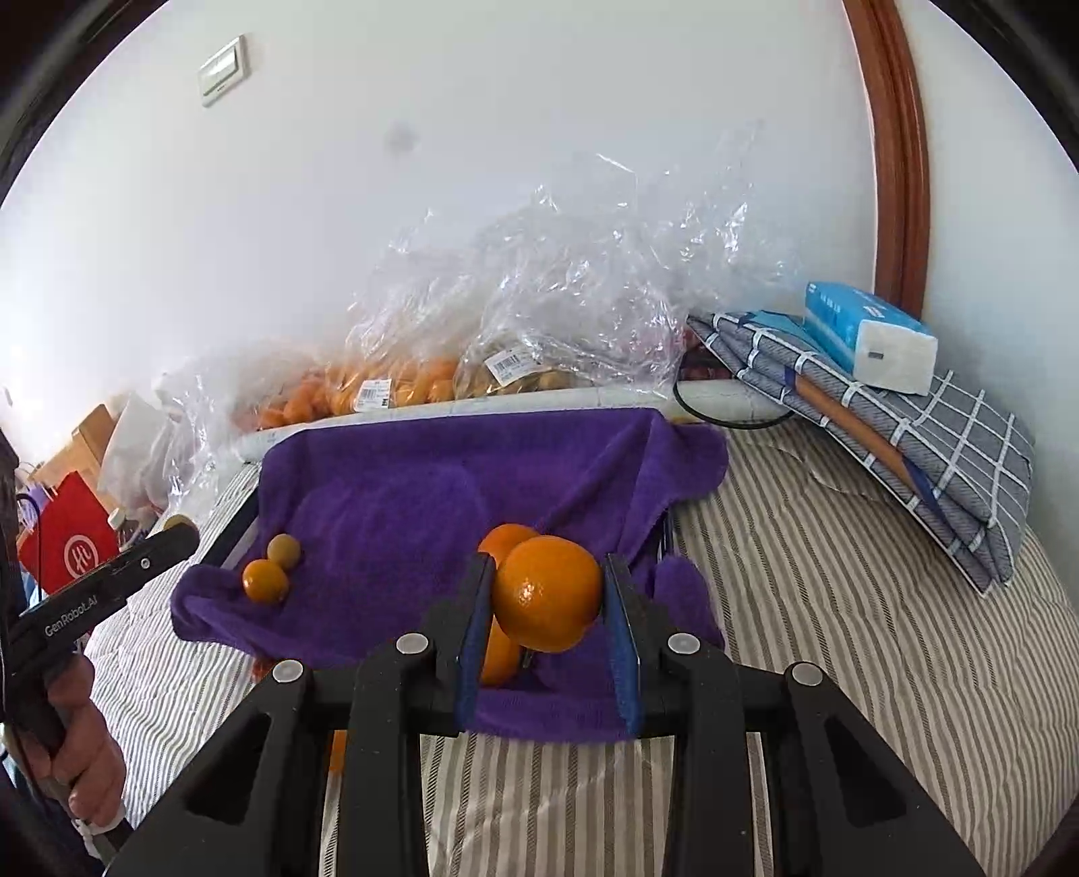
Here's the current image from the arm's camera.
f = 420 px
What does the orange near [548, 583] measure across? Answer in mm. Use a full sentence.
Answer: The breadth of the orange near [548, 583] is about 29 millimetres.
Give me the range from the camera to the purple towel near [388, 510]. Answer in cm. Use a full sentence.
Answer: From where the picture was taken, the purple towel near [388, 510] is about 29.3 centimetres away.
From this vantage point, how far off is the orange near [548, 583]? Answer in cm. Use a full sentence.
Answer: The distance between the lens and the orange near [548, 583] is 10.2 centimetres.
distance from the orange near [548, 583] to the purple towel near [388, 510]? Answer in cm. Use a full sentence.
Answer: The actual distance between the orange near [548, 583] and the purple towel near [388, 510] is close to 22.4 centimetres.
